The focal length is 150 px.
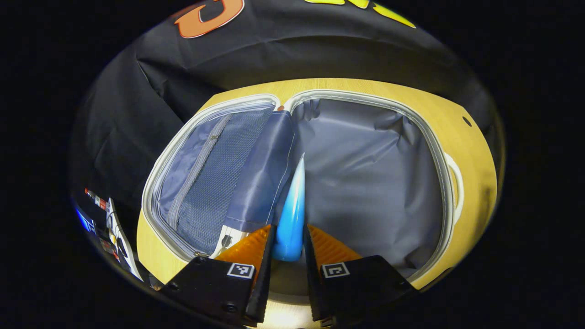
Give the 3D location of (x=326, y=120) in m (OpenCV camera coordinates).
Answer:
(0.060, -0.090, 0.235)

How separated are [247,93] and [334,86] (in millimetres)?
272

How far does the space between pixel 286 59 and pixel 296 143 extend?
34.6cm

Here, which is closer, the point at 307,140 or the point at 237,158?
the point at 237,158

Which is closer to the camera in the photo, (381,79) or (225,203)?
(225,203)

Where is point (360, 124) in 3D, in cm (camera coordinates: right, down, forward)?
(11.9, -8.2, 22.1)

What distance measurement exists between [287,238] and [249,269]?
6.2 centimetres

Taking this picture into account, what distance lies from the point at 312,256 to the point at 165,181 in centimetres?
26.2

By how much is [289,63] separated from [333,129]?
1.024 ft

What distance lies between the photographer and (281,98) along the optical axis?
34.2cm

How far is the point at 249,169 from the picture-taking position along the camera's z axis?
142mm

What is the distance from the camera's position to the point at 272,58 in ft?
1.053

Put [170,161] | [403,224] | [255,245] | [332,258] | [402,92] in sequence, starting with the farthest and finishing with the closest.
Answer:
[402,92]
[170,161]
[403,224]
[255,245]
[332,258]

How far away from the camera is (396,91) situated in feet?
0.980

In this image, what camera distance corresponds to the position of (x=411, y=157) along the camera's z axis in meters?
0.164

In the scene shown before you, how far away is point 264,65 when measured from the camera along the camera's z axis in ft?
1.134

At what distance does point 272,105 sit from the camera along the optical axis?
22.3cm

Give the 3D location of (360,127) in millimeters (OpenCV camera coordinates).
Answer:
(119, -77, 222)

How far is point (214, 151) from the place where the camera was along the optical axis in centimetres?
20.3

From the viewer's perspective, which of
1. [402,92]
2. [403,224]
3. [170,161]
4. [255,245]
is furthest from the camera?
[402,92]

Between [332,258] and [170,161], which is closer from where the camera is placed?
[332,258]

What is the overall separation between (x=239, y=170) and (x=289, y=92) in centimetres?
30.6

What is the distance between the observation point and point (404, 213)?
139 millimetres
